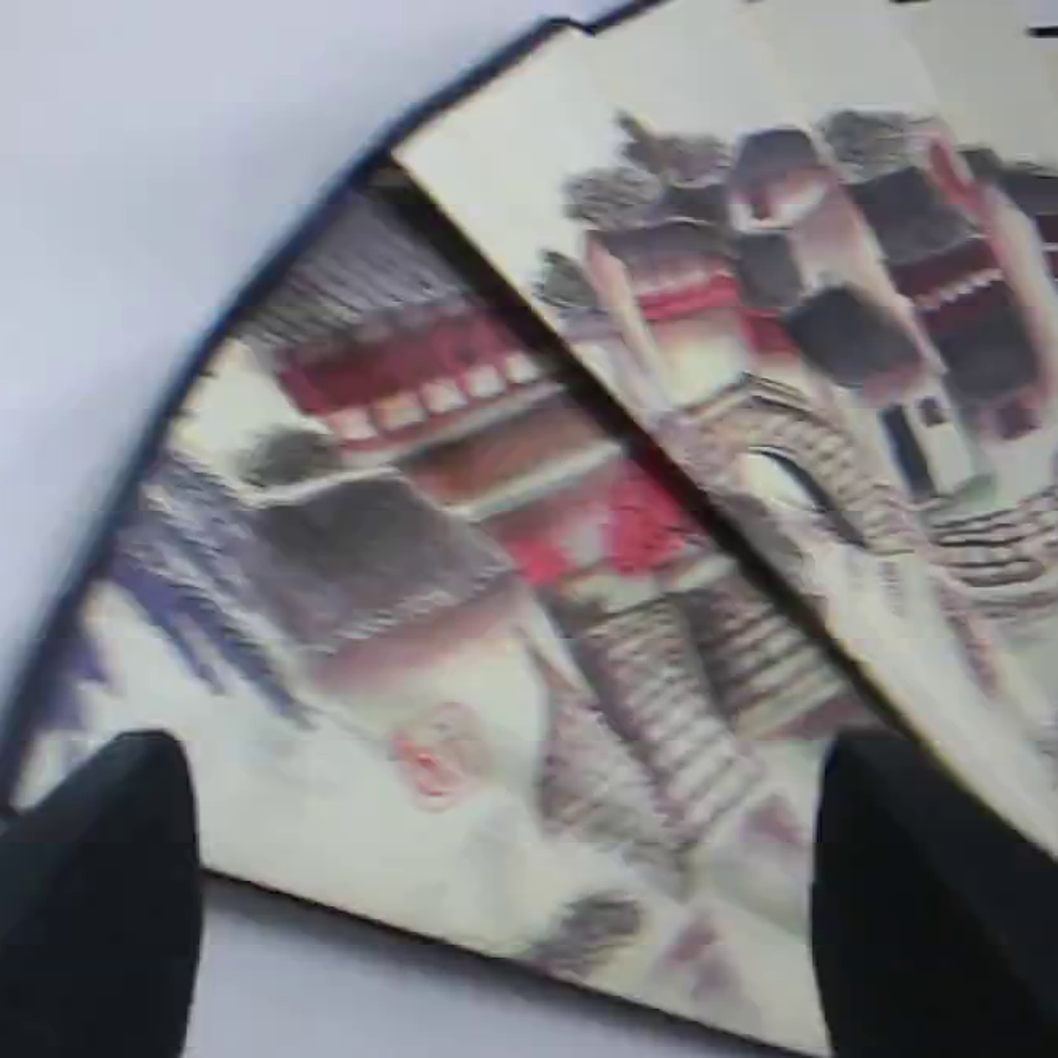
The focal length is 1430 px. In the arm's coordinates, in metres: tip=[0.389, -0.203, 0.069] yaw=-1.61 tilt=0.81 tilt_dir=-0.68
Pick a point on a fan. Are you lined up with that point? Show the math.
Fan: pixel (806, 388)
Where the gripper would land, going straight down: (121, 862)
Offset right in the image ≈ 0.141 m
Offset up in the image ≈ 0.098 m
Image right, in the arm's axes = (cos(yaw), sin(yaw)) = (cos(-1.61), sin(-1.61)) = (-0.039, -0.999)
Image up, in the arm's axes = (-sin(yaw), cos(yaw)) = (0.999, -0.039)
Move = offset right · image right + offset up · image up = 0.141 · (-0.039, -0.999) + 0.098 · (0.999, -0.039) = (0.092, -0.145) m
Target = tip + move = (0.389, -0.203) + (0.092, -0.145) = (0.481, -0.348) m
Distance to move = √(0.092² + (-0.145)²) = 0.172 m
Lined up (within 0.02 m)? 0.172 ≥ 0.02, so no
